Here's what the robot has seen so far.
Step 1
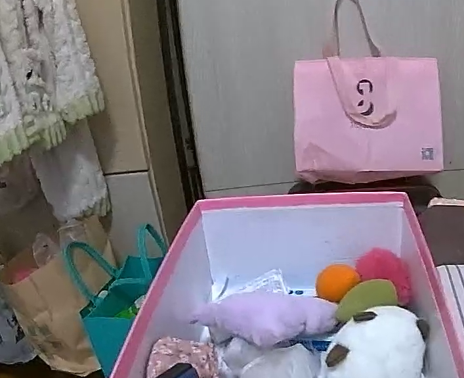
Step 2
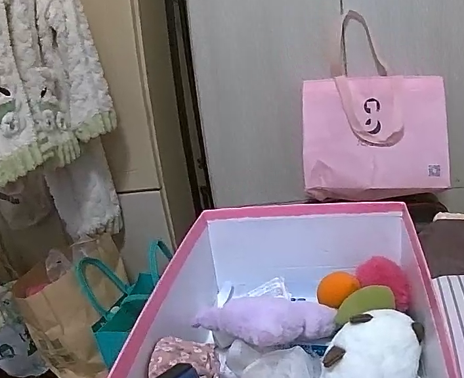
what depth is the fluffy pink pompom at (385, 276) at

420 millimetres

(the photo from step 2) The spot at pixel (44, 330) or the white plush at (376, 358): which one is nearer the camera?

The white plush at (376, 358)

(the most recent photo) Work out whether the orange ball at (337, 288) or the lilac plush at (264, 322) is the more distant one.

The orange ball

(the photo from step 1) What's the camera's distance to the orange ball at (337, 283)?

416 millimetres

